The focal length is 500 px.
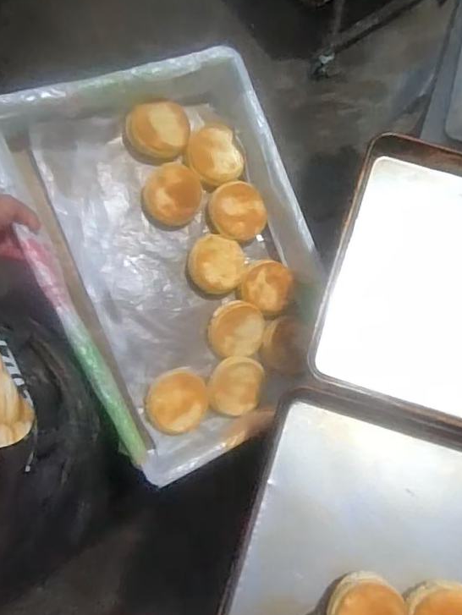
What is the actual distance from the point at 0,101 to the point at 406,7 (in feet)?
5.180

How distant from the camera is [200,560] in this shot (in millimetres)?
1543

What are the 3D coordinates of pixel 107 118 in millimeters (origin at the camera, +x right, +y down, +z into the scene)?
(-197, -305, 831)

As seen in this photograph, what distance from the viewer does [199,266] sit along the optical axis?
0.868m

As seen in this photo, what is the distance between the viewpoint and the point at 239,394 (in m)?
0.859

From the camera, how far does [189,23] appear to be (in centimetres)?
189.5

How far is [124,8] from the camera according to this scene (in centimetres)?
191.7

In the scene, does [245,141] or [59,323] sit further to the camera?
[245,141]

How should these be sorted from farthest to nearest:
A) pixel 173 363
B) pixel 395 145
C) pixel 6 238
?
pixel 173 363 → pixel 395 145 → pixel 6 238

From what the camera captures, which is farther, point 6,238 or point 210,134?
point 210,134

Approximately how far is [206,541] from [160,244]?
3.552 ft

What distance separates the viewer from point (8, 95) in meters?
0.726

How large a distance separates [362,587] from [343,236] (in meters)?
0.476

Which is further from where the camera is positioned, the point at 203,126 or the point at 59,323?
the point at 203,126

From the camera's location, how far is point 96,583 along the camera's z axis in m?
1.478

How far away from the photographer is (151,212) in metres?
0.874

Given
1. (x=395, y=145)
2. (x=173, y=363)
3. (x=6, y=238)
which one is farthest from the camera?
(x=173, y=363)

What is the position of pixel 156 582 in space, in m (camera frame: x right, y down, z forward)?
(-0.219, 0.823, 1.490)

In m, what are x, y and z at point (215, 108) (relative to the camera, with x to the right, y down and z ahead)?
(-0.027, -0.368, 0.948)

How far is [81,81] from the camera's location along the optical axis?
0.750 metres

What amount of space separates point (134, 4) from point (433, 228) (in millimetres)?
1636

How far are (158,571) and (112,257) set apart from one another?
1.094m

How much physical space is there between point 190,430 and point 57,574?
96.1 centimetres
